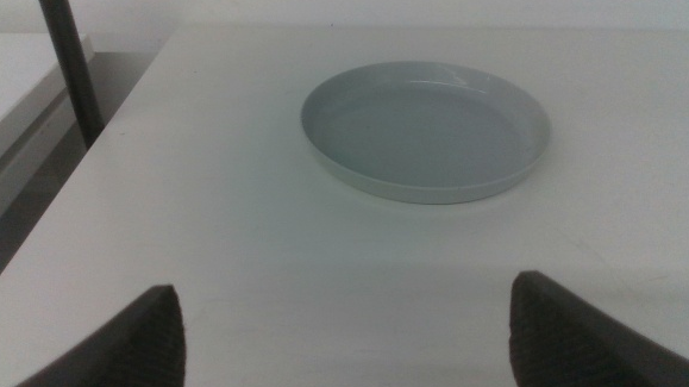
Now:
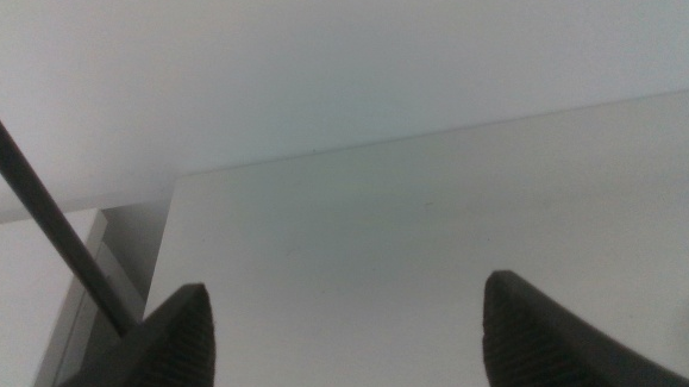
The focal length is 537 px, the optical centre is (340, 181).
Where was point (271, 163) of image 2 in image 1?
[282, 30]
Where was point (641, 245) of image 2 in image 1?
[682, 134]
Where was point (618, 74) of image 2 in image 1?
out of view
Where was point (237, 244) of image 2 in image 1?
[230, 80]
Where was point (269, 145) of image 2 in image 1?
[284, 7]
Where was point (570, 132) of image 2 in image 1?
[610, 46]
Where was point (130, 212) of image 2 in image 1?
[120, 62]
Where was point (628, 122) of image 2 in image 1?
[674, 46]
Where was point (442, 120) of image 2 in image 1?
[474, 13]
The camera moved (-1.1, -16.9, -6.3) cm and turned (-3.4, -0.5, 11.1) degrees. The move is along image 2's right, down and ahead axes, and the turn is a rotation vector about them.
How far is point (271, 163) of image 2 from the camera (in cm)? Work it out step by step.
Same point in image 1: (282, 30)
Lens distortion: small
Without the rotation = (282, 30) rotated by (3.4, 0.5, -11.1) degrees = (254, 9)
Shift in y = 9 − 163 = -154 px
Pixels from centre = 9 − 181 = -172 px
Depth = (focal length × move down − pixels from centre × move ahead) / shift = (537 × (-16.9) − (-172) × (-6.3)) / (-154) = (-9075.3 − 1083.6) / (-154) = -10158.9 / (-154) = 66.0 cm
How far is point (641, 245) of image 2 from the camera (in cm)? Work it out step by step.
Same point in image 1: (682, 134)
Lens distortion: small
Without the rotation = (682, 134) rotated by (3.4, 0.5, -11.1) degrees = (673, 35)
Shift in y = 35 − 245 = -210 px
Pixels from centre = 35 − 181 = -146 px
Depth = (focal length × move down − pixels from centre × move ahead) / shift = (537 × (-16.9) − (-146) × (-6.3)) / (-210) = (-9075.3 − 919.8) / (-210) = -9995.1 / (-210) = 47.6 cm
